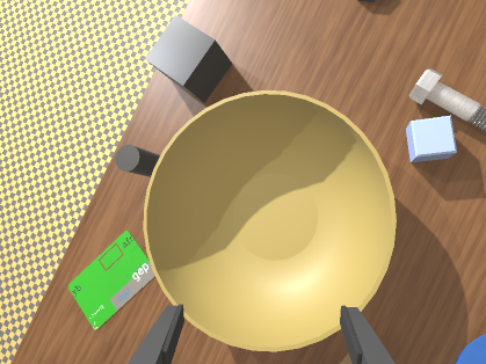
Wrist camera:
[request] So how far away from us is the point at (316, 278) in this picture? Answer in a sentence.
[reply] The distance between the lens and the point at (316, 278) is 292 millimetres.
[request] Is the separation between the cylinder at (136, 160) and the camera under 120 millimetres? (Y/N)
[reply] N
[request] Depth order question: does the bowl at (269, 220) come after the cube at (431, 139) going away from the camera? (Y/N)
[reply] Y
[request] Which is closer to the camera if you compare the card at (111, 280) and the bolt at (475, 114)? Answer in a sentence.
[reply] Between the bolt at (475, 114) and the card at (111, 280), the nearer to the camera turns out to be the bolt.
